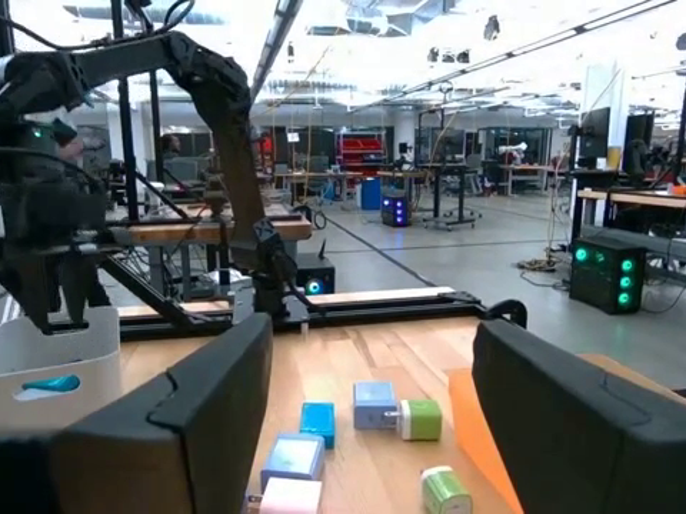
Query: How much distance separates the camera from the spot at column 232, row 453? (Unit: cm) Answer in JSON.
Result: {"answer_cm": 7.7}
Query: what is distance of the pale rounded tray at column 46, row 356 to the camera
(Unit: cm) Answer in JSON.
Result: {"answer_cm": 59.7}
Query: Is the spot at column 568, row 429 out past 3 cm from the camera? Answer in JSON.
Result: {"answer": true}
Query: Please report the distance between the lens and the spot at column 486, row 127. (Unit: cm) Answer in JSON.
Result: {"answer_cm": 588.8}
